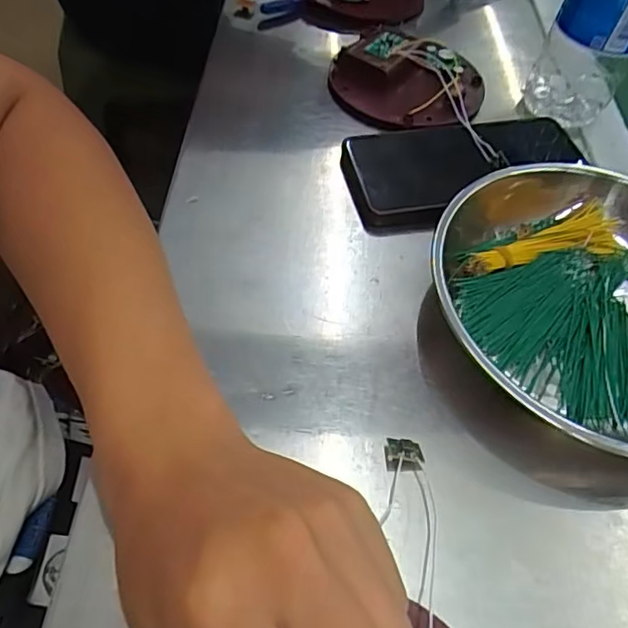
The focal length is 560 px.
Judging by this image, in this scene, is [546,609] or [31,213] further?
[31,213]

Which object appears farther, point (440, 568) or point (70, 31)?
point (70, 31)

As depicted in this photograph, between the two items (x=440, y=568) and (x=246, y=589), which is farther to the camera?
(x=440, y=568)

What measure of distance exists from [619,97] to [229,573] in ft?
1.429

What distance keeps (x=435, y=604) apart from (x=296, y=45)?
0.795 metres

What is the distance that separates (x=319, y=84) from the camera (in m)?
0.899

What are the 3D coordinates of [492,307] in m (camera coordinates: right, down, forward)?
(0.099, -0.004, 0.312)

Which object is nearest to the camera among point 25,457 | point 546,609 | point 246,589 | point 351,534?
point 246,589

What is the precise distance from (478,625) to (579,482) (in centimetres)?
12.1

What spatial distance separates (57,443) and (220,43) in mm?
729

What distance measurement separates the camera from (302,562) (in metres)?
0.165

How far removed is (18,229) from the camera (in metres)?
0.287

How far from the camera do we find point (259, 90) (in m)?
0.962

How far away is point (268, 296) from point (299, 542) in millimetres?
172

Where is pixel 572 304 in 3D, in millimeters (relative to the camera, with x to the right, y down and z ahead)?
(145, -6, 315)

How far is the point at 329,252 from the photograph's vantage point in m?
0.339

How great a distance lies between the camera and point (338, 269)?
1.088 feet

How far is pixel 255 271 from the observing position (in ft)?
1.075

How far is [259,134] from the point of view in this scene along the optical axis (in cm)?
105.8

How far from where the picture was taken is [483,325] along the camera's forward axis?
308 millimetres

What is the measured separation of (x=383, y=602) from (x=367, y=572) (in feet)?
0.035

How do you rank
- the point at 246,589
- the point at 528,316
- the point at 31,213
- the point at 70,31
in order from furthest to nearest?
1. the point at 70,31
2. the point at 528,316
3. the point at 31,213
4. the point at 246,589

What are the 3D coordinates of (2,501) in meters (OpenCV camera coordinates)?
(-0.192, 0.115, 0.339)
